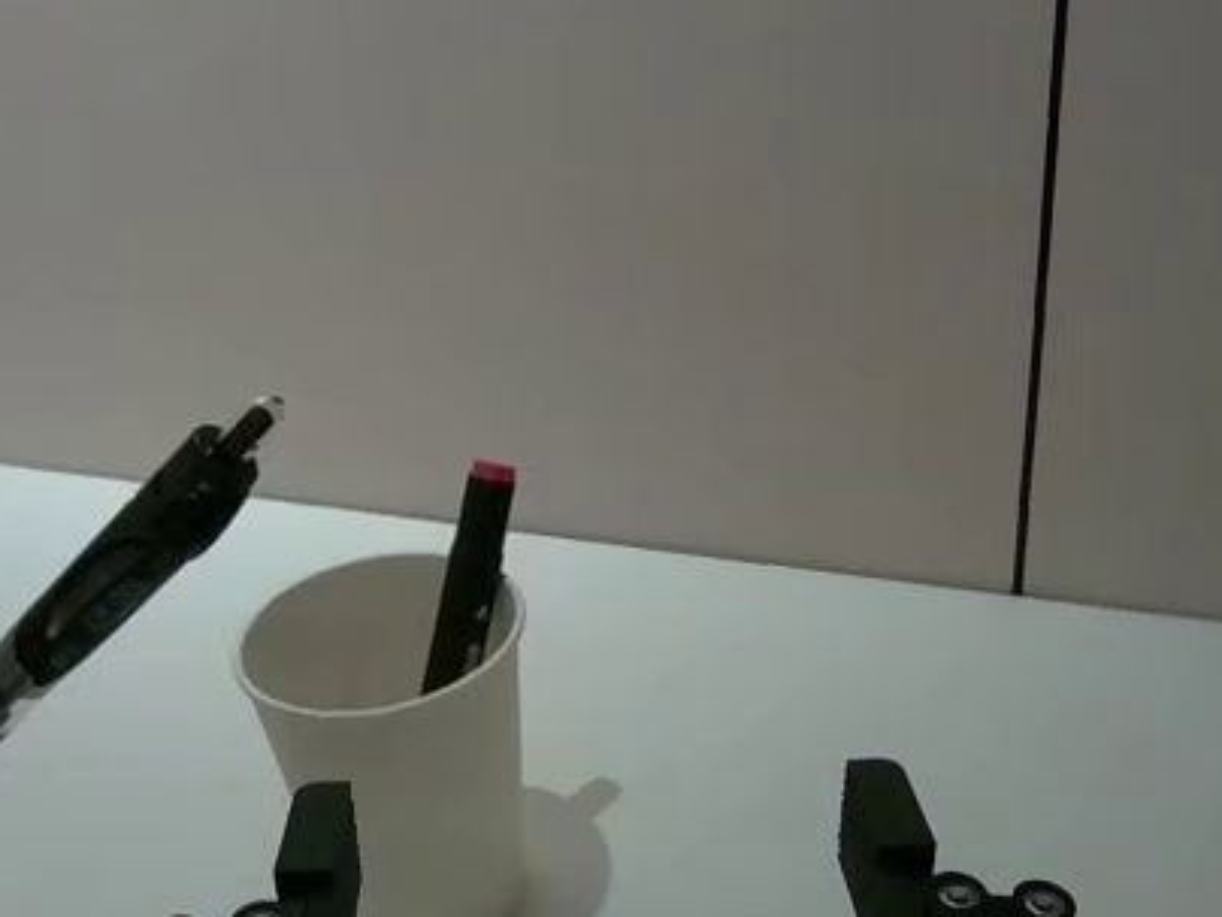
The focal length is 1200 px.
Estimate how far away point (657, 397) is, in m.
0.569
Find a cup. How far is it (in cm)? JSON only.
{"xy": [328, 667], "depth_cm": 39.9}
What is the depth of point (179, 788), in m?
0.481
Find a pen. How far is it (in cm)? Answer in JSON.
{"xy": [189, 500], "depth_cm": 17.4}
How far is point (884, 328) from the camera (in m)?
0.509
